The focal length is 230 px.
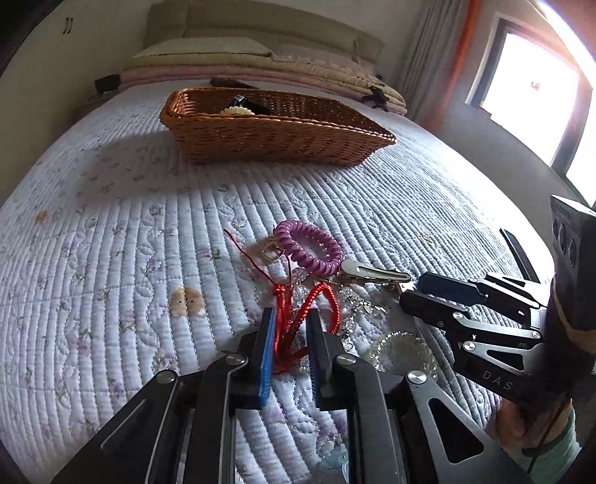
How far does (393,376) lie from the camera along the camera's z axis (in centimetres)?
7.0

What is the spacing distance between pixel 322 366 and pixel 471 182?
78.7 centimetres

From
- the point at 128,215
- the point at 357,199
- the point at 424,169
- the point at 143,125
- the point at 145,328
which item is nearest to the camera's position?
the point at 145,328

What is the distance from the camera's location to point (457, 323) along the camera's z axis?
0.361 ft

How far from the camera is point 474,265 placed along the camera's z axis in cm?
21.9

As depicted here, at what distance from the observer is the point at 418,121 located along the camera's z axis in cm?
164.7

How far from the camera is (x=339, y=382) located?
0.070 metres

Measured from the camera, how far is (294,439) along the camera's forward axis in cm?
8.6

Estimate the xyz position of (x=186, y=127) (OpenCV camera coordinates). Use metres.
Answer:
(-0.094, -0.112, 0.165)

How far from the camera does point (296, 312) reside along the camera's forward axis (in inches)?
5.22

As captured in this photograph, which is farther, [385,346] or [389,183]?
[389,183]

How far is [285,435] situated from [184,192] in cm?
19.9

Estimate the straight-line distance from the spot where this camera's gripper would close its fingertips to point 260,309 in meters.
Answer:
0.019

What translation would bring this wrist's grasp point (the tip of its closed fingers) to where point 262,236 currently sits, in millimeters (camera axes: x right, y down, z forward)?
(-22, -48, 39)

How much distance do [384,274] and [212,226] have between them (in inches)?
5.20

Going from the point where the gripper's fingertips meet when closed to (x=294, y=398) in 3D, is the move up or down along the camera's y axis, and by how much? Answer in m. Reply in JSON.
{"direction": "down", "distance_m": 0.038}

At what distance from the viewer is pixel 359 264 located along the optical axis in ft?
0.528

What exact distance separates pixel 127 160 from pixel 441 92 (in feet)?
7.572

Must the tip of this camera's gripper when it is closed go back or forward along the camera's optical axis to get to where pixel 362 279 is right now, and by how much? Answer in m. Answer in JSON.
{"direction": "forward", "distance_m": 0.026}

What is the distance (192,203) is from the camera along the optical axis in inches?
7.02

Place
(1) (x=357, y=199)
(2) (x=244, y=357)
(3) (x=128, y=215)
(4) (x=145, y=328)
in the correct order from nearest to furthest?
(2) (x=244, y=357) < (4) (x=145, y=328) < (3) (x=128, y=215) < (1) (x=357, y=199)

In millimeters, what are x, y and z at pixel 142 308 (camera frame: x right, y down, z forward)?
(-87, 31, 110)

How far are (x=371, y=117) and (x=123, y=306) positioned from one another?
94.0cm

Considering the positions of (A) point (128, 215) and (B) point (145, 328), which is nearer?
(B) point (145, 328)

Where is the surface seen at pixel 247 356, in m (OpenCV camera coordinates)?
(-0.018, 0.040, 0.082)

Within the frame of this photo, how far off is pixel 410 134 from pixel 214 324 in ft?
3.016

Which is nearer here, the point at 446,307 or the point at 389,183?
the point at 446,307
